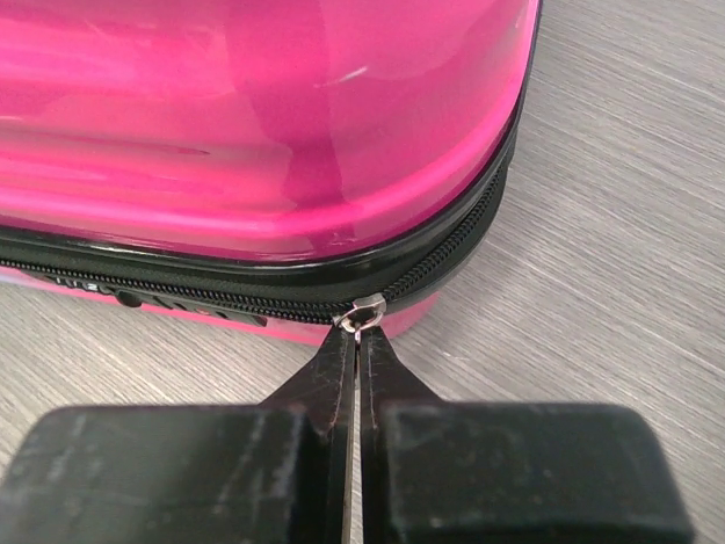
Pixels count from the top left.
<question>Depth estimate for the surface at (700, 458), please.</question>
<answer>It's 32 millimeters away.</answer>
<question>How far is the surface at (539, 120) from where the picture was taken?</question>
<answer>The depth is 297 millimeters.</answer>
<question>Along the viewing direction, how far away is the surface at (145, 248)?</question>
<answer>Estimated at 132 millimeters.</answer>
